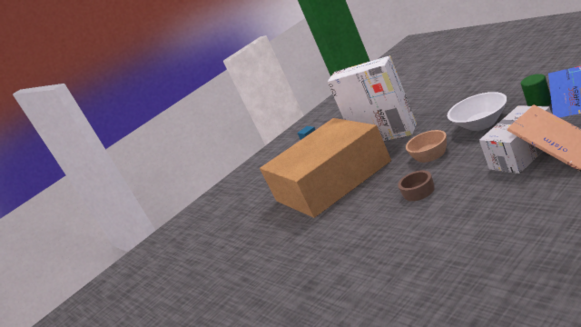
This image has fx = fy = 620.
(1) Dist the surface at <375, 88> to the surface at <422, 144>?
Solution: About 110 mm.
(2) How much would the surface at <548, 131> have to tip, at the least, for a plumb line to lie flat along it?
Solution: About 60 deg.
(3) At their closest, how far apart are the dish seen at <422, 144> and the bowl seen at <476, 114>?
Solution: About 19 mm.
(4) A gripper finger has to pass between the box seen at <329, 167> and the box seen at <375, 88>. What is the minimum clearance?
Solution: About 11 mm.
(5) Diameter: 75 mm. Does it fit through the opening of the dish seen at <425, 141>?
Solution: Nope.
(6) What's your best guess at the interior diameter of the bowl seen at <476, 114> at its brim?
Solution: About 75 mm.
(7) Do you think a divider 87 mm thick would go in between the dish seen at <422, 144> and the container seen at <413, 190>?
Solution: Nope.
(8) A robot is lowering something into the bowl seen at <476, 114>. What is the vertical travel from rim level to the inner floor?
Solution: About 21 mm.
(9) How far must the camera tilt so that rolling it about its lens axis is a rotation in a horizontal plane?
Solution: About 68 deg.
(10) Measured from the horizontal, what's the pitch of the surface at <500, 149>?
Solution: About 90 deg.
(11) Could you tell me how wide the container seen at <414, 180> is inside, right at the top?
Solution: About 35 mm.
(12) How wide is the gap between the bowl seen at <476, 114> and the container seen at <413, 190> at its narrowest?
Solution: About 101 mm.
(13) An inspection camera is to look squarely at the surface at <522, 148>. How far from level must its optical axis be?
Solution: About 0 deg.
